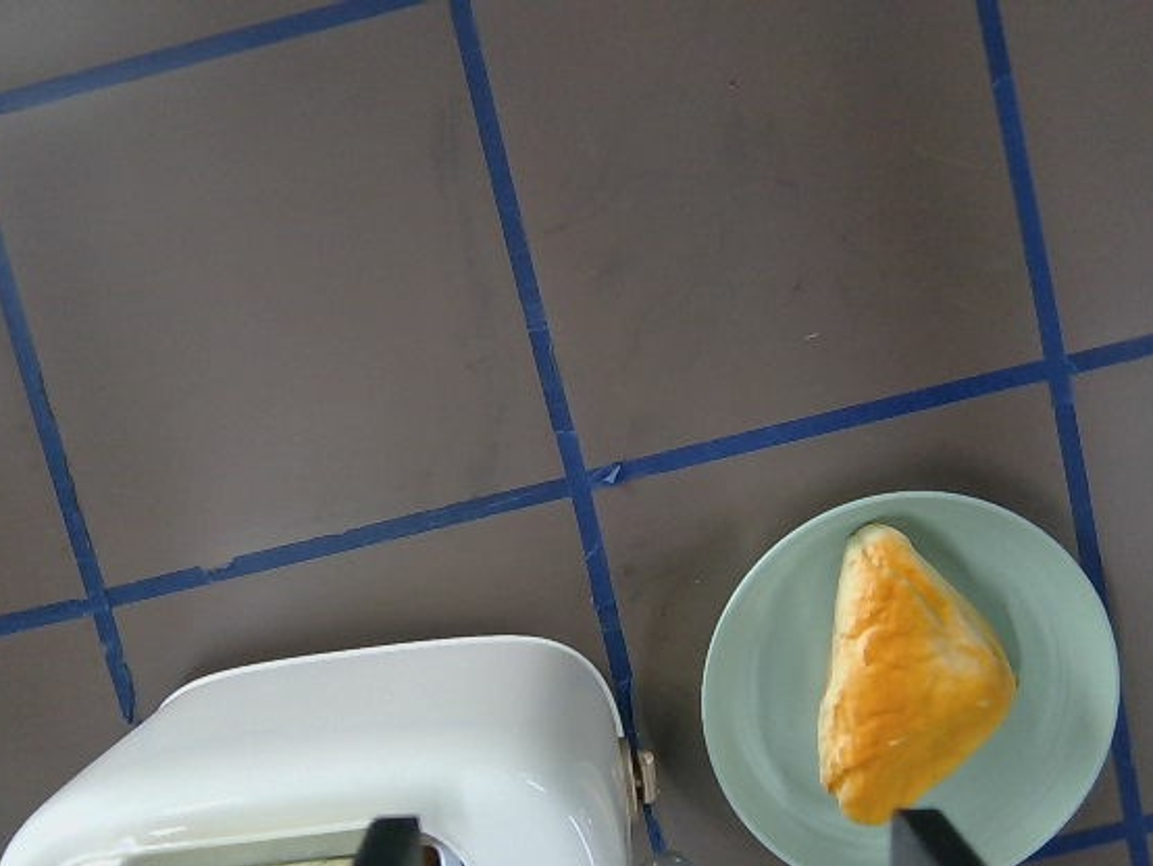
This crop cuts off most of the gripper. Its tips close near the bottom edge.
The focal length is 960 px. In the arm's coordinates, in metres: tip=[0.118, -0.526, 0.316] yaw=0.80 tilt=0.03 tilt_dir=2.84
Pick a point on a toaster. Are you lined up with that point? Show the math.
Toaster: pixel (327, 771)
Where the gripper would land: (617, 577)
Error right in the image ~ -0.100 m
Error up in the image ~ -0.042 m
Image right, in the arm's axes = (cos(yaw), sin(yaw)) = (cos(0.80), sin(0.80)) = (0.697, 0.717)
Image up, in the arm's axes = (-sin(yaw), cos(yaw)) = (-0.717, 0.697)
Move = error right * image right + error up * image up = -0.100 * (0.697, 0.717) + (-0.042) * (-0.717, 0.697) = (-0.040, -0.101) m
Goal = tip + move = (0.118, -0.526) + (-0.040, -0.101) = (0.078, -0.627) m
Distance to move = sqrt((-0.040)**2 + (-0.101)**2) = 0.109 m
Lined up (within 0.02 m)? 0.109 >= 0.02, so no
